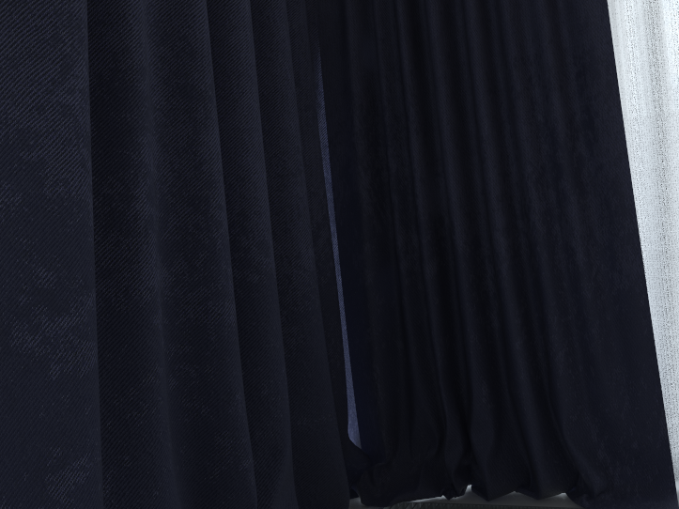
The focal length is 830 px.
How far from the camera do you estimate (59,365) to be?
40.3 inches

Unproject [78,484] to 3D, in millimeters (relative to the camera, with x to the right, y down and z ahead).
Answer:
(-315, 274, 1044)

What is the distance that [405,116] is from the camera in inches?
75.4

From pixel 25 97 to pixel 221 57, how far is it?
524 millimetres

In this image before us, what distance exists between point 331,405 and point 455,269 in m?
0.44

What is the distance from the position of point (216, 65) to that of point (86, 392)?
2.16 ft

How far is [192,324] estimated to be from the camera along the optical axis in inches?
52.9

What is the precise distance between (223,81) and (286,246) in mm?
380

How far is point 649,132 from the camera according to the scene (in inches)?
71.6

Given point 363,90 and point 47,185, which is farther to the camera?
point 363,90

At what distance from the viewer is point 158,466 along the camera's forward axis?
49.0 inches

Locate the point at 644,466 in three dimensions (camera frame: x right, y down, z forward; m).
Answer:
(0.65, 0.44, 1.82)

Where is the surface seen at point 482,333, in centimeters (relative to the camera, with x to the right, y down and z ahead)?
(32, 17, 188)

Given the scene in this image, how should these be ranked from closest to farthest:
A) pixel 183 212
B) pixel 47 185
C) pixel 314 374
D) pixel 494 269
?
1. pixel 47 185
2. pixel 183 212
3. pixel 314 374
4. pixel 494 269

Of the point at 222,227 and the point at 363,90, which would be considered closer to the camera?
the point at 222,227

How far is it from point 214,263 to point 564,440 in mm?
924

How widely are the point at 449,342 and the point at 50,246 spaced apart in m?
1.12

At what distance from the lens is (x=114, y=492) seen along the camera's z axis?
121cm

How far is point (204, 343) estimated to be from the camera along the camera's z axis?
135cm

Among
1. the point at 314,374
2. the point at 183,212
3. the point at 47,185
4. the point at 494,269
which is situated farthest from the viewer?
the point at 494,269

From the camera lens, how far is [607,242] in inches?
70.8

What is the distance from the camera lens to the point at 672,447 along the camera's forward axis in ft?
6.04

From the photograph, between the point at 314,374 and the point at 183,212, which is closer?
the point at 183,212
